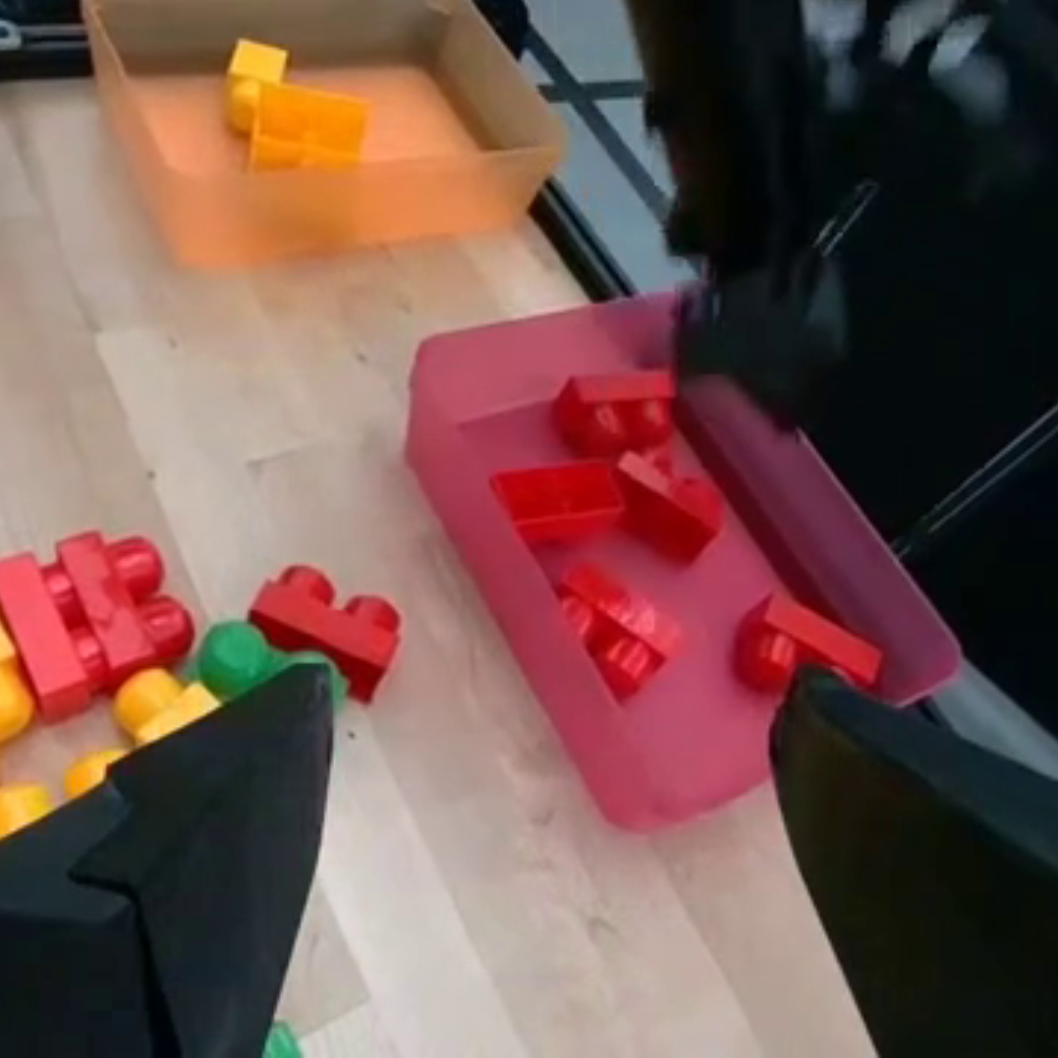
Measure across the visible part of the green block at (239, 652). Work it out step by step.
Actual size ≈ 2.9 cm
Endpoints: (206, 686), (258, 634)
Apparent size = √((258 - 206)² + (686 - 634)²) = 74 px
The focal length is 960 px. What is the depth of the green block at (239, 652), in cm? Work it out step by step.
Depth = focal length · actual size / apparent size = 960 · 2.9 / 74 = 37.6 cm
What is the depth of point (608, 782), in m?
0.414
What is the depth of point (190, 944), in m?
0.064
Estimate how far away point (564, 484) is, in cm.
47.0
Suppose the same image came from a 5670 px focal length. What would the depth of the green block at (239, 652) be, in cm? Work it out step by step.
Depth = focal length · actual size / apparent size = 5670 · 2.9 / 74 = 222.2 cm
